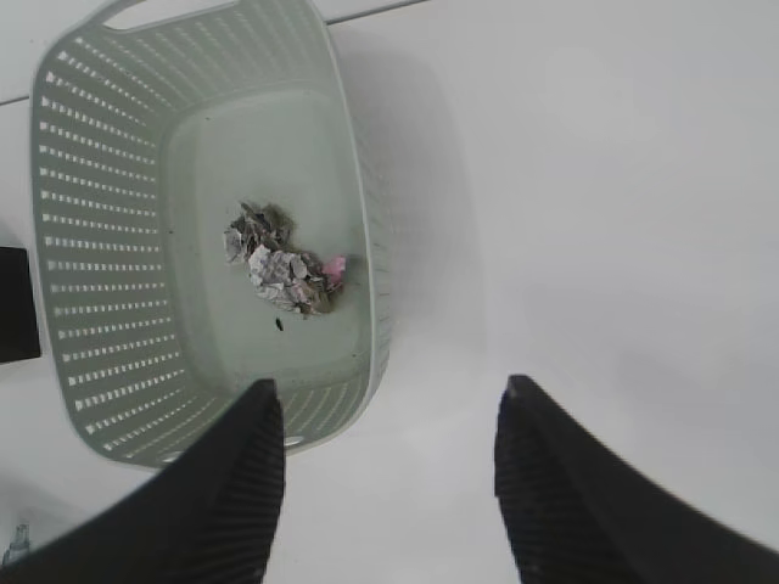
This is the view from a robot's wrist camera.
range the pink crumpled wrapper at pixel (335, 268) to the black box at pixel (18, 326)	21 cm
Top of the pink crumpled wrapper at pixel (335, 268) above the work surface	2 cm
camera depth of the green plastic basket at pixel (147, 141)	36 cm
